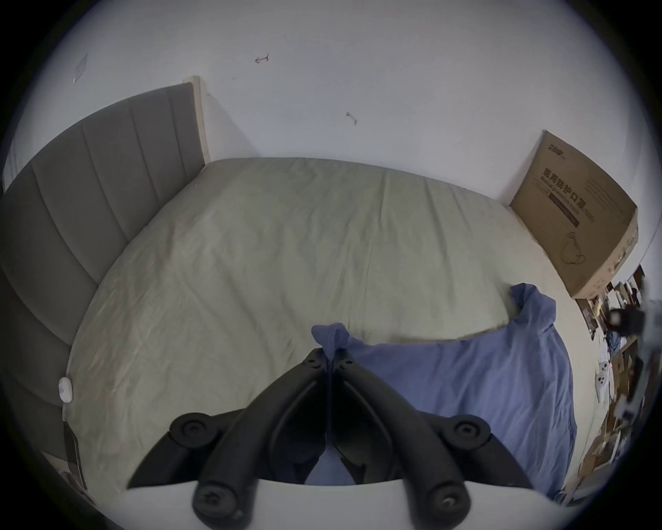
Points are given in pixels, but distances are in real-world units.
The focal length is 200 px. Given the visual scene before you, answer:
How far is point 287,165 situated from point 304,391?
0.677 meters

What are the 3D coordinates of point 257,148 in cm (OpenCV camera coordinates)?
(-29.5, -46.4, 65.4)

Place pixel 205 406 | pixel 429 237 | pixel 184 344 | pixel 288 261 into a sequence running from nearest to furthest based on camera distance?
pixel 205 406, pixel 184 344, pixel 288 261, pixel 429 237

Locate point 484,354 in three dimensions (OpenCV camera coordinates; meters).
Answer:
(0.233, 0.135, 0.219)

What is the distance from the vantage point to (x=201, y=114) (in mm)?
495

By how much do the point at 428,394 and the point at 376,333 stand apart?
0.355 ft

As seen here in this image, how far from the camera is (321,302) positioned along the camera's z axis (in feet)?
0.907

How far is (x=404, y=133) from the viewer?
23.18 inches

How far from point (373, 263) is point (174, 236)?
423 mm

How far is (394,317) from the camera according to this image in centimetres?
27.0

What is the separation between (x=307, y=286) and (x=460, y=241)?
385 millimetres

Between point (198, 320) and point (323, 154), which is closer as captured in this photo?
point (198, 320)

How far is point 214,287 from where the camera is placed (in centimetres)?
27.0

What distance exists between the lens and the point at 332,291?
290mm

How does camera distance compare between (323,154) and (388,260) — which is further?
(323,154)

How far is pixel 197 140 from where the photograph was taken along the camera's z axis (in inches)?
20.85

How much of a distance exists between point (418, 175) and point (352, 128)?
30.7cm

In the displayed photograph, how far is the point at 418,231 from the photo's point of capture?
0.414 m

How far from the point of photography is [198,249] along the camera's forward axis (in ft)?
1.047

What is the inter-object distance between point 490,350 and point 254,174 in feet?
2.359

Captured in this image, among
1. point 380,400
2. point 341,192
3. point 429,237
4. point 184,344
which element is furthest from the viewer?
point 341,192

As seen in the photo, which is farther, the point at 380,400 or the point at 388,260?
the point at 388,260

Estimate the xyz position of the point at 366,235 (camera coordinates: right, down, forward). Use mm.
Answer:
(70, -61, 384)
